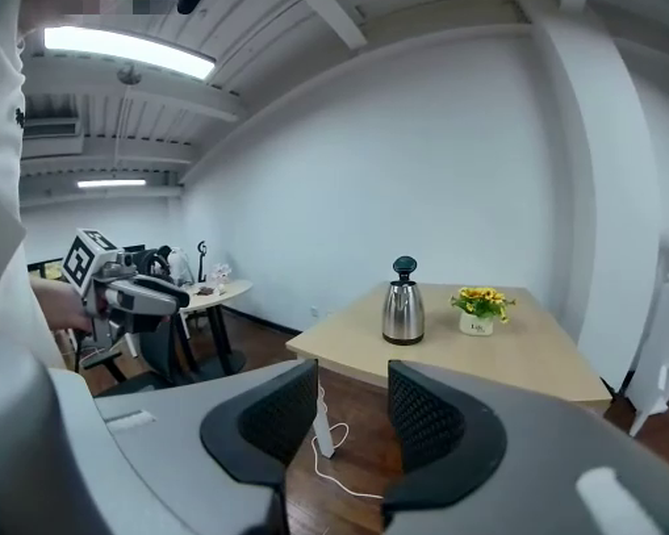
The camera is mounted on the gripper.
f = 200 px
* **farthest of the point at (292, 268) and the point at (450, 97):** The point at (292, 268).
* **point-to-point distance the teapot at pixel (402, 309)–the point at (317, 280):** 1.4 m.
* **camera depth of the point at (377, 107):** 1.3 m.
